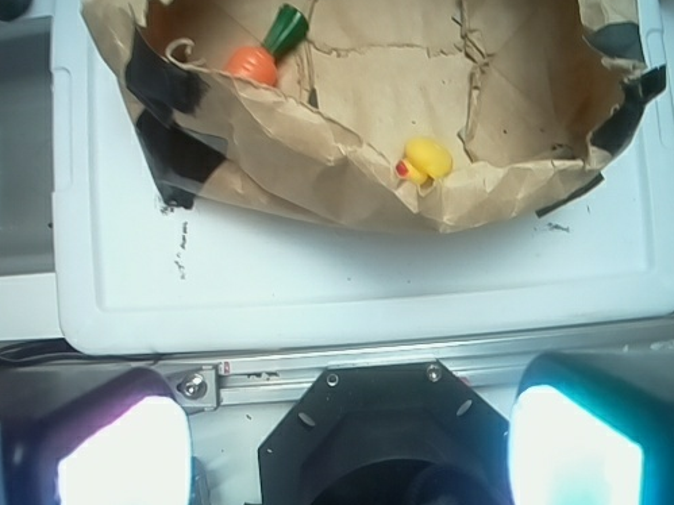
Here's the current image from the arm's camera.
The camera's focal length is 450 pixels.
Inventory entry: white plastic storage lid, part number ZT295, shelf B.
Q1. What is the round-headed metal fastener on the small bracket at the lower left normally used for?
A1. Holding parts together

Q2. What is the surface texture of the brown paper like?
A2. Crumpled and creased

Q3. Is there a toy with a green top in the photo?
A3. Yes, there is

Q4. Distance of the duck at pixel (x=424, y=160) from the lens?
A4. 265 mm

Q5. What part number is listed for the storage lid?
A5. The part number listed is ZT295.

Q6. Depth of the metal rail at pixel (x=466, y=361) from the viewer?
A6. 273 mm

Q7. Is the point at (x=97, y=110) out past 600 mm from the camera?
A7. no

